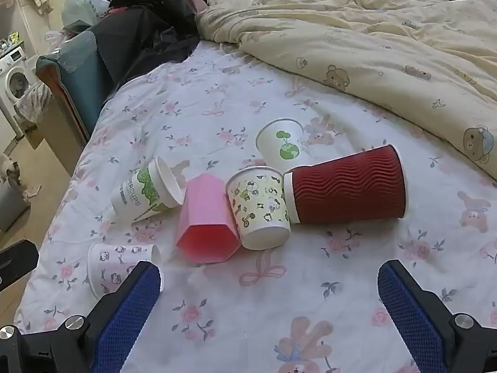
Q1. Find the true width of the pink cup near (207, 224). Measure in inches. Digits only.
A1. 2.3

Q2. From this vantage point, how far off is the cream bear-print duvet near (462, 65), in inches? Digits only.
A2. 17.3

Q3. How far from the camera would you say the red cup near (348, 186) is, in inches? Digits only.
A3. 11.0

